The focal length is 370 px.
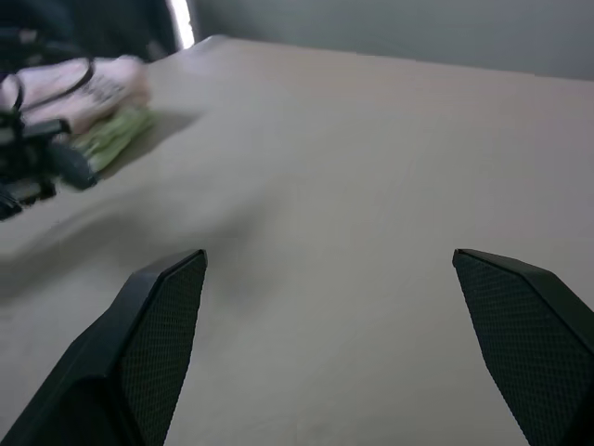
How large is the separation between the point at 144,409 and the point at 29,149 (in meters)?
0.26

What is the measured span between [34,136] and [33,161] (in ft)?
0.06

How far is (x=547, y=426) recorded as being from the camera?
2.61 inches

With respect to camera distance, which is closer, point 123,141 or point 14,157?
point 14,157

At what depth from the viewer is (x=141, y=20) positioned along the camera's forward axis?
2.704 feet

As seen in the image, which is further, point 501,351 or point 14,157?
point 14,157

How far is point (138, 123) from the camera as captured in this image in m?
0.49

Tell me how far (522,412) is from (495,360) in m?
0.01

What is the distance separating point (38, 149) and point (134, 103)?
0.849 feet

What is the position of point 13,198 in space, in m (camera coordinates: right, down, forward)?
(-0.195, -0.018, 0.253)

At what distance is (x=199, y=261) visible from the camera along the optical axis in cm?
9.4

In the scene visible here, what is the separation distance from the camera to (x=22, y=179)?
0.824 feet

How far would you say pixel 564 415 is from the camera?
0.206 feet

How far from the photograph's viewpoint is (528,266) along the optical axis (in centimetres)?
7.9

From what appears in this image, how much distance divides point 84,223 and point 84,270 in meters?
0.07

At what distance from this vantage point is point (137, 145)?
0.50 meters

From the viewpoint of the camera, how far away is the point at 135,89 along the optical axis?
18.92 inches

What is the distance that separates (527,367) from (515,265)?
0.02 meters

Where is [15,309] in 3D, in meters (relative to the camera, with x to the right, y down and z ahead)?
(-0.232, 0.071, 0.303)

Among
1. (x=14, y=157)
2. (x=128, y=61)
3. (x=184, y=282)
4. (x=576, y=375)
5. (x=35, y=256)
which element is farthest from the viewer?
(x=128, y=61)

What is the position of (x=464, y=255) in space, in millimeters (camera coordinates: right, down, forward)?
(47, 8, 98)

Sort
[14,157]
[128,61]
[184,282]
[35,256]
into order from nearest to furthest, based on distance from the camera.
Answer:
[184,282], [14,157], [35,256], [128,61]

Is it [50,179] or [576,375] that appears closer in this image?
[576,375]
